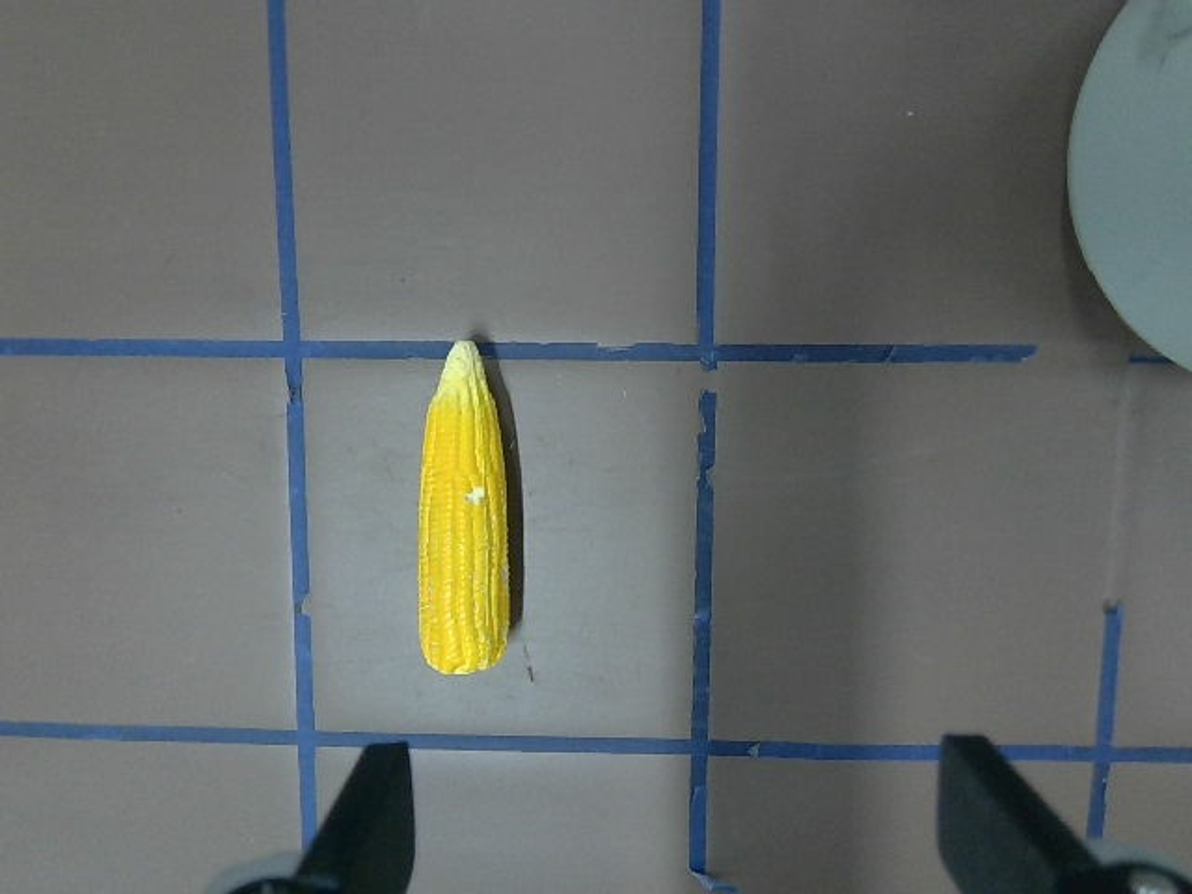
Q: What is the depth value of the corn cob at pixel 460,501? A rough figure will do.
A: 47 centimeters.
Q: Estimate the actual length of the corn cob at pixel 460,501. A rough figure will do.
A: 19 centimeters.
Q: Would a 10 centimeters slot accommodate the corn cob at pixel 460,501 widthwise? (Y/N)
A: Y.
